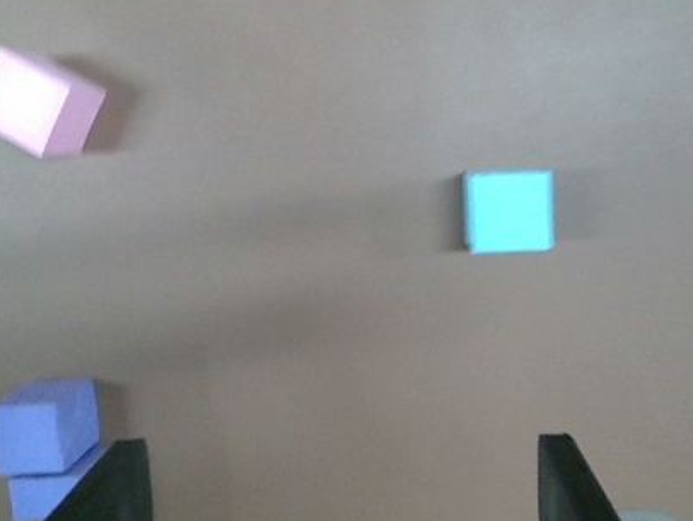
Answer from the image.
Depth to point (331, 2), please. 53.5 cm
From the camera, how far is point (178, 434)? 62.2 cm
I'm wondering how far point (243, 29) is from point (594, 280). 36.5 cm
